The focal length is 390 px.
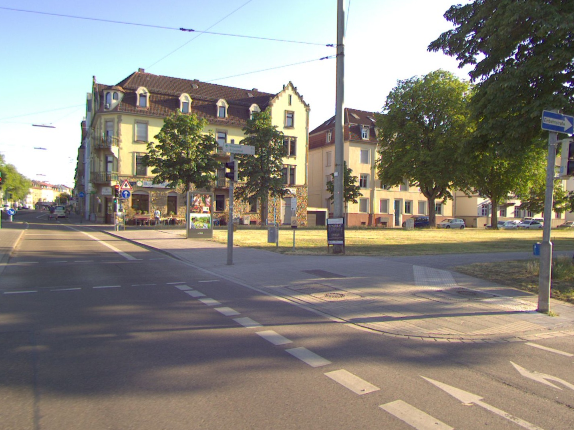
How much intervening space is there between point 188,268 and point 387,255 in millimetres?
6884

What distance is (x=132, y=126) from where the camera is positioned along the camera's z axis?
41.3 m

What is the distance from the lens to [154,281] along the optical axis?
8681 mm

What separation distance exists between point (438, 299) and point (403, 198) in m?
53.5

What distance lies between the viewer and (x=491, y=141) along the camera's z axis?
43.0 ft

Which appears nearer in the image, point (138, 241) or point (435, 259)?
point (435, 259)

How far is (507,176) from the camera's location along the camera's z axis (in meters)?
41.5

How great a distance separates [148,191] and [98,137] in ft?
24.8

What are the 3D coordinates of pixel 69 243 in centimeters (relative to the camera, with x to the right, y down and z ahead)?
(-935, 117, 1658)

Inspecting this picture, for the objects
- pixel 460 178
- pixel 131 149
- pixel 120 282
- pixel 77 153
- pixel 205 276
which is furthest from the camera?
pixel 77 153

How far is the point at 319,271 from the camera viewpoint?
1049 cm

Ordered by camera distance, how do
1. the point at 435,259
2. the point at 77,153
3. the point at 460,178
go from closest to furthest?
the point at 435,259, the point at 460,178, the point at 77,153

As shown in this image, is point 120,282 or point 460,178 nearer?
point 120,282

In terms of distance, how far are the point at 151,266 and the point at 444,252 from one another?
1139 centimetres

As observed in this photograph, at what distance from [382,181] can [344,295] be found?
43.2 m

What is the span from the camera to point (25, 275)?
8.63 meters

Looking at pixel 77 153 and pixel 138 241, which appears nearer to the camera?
pixel 138 241

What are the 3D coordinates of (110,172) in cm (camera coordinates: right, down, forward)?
(-1851, -427, 4075)

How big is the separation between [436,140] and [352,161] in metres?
17.3

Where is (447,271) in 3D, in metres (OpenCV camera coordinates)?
(4.32, 1.46, 10.82)

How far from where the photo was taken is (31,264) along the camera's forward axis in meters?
10.2

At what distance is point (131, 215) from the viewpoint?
41.4 m

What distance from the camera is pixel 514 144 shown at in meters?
11.6
